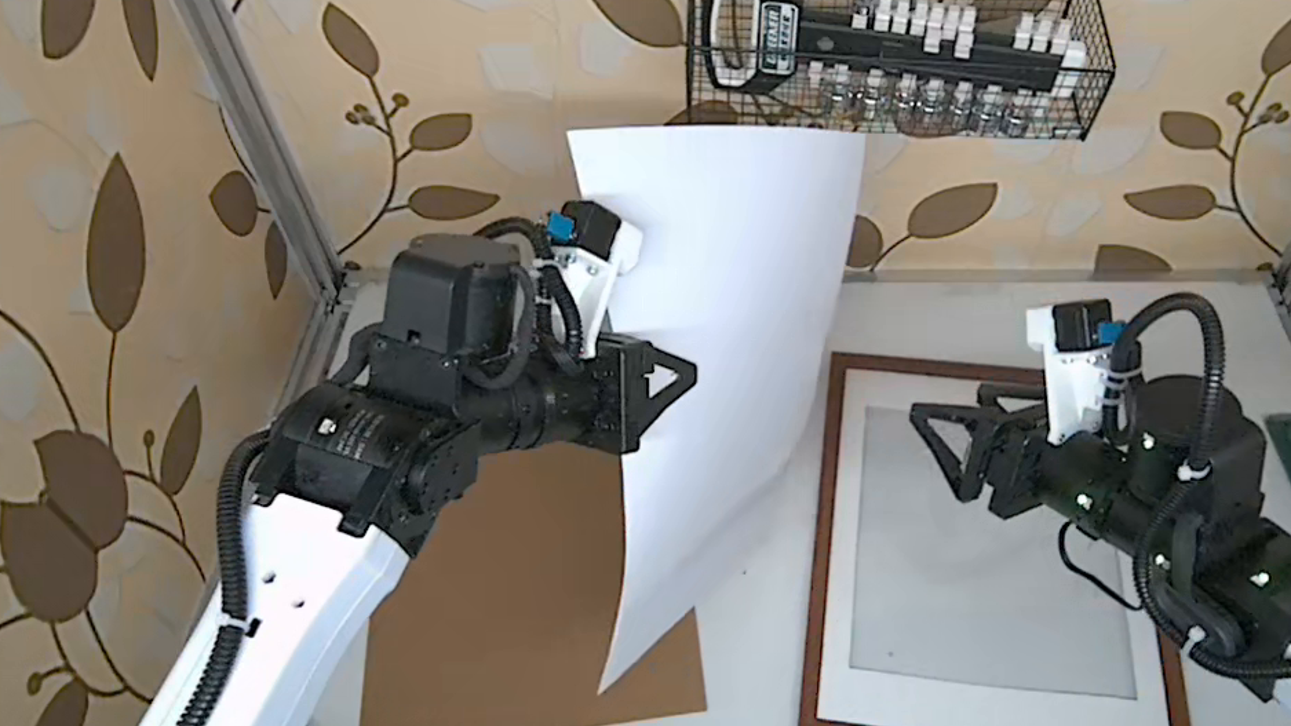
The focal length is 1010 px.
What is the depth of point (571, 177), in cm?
64.9
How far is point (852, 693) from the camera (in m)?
0.91
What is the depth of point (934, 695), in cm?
90.1
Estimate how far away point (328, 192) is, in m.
1.19
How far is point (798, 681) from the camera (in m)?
0.91
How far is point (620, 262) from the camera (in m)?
0.61
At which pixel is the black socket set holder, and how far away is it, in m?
(759, 29), 0.862 m
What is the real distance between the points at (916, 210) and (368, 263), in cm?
67.8
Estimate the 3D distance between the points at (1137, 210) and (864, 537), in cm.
52.8
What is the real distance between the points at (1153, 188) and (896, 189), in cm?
29.6
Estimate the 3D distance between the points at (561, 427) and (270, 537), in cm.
17.6
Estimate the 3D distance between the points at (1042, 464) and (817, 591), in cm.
35.4
